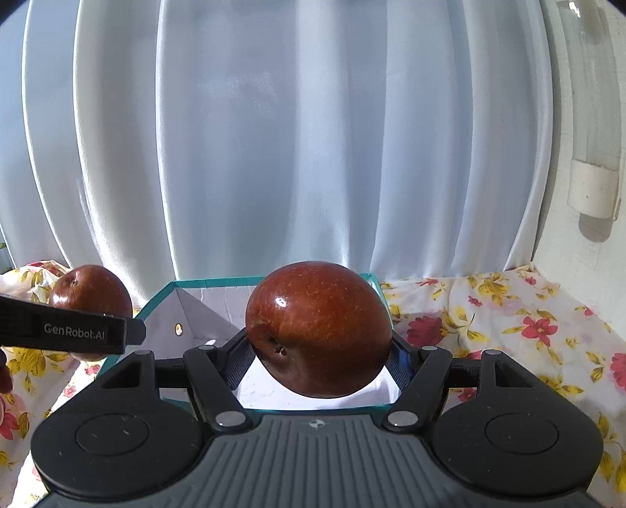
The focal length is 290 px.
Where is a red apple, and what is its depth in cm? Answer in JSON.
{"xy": [318, 327], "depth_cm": 10.2}
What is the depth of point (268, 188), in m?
0.43
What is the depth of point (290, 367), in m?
0.11
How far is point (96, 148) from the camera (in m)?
0.34
